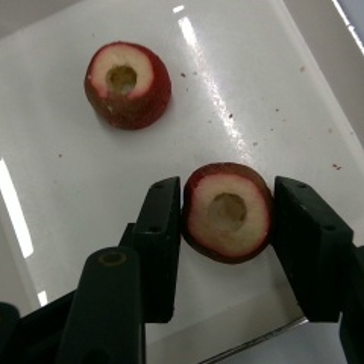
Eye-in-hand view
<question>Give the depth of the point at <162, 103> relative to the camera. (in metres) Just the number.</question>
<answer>0.115</answer>
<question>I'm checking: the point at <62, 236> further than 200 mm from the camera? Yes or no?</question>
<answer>No.</answer>
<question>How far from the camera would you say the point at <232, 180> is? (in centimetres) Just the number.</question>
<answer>8.4</answer>
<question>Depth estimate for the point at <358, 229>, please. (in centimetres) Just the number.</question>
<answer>11.1</answer>
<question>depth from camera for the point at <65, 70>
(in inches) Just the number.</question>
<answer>5.3</answer>
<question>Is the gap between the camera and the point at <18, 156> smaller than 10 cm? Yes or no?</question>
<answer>No.</answer>
